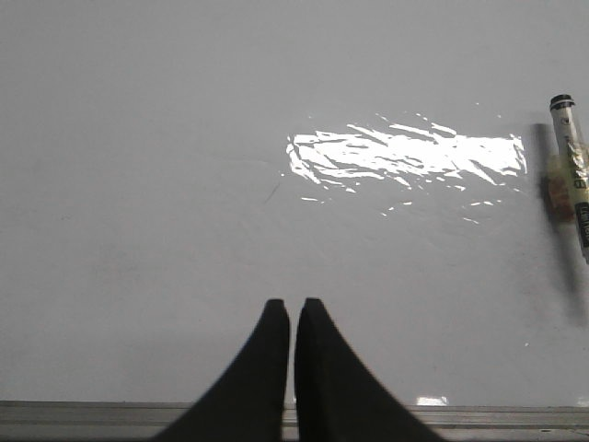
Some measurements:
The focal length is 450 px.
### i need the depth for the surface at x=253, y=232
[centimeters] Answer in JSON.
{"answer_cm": 27.3}

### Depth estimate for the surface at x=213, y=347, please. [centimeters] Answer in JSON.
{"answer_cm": 24.0}

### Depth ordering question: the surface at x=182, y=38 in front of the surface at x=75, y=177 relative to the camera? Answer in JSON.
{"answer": false}

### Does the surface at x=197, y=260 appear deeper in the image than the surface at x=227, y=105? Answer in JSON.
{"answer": false}

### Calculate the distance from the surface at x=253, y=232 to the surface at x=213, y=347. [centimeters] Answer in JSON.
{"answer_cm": 6.9}

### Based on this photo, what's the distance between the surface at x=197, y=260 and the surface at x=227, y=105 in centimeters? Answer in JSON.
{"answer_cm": 10.8}

